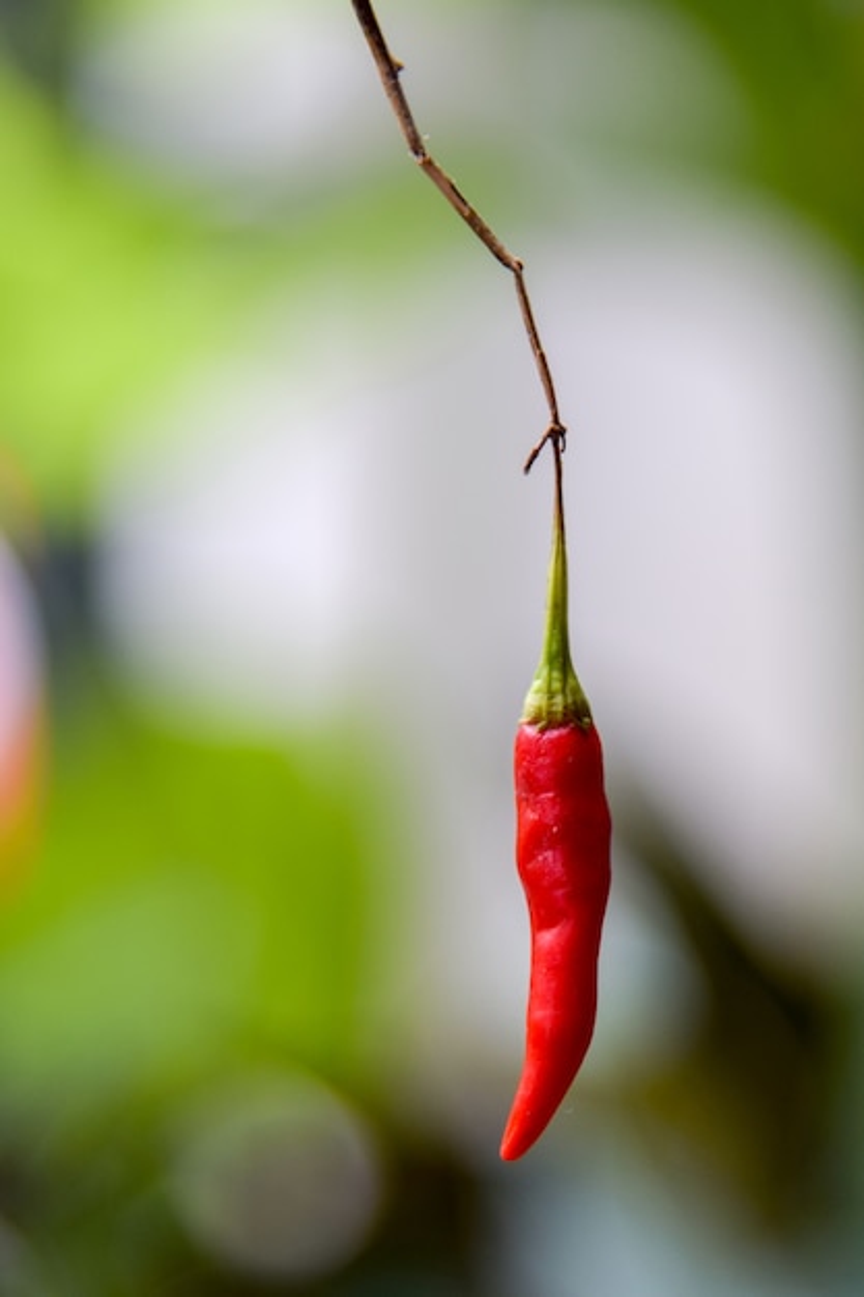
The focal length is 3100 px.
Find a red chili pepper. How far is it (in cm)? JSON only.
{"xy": [558, 867], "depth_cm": 28.8}
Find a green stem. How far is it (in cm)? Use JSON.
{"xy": [556, 643], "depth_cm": 27.9}
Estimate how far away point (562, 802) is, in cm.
28.8
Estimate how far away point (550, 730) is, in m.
0.287
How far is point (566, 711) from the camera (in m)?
0.285
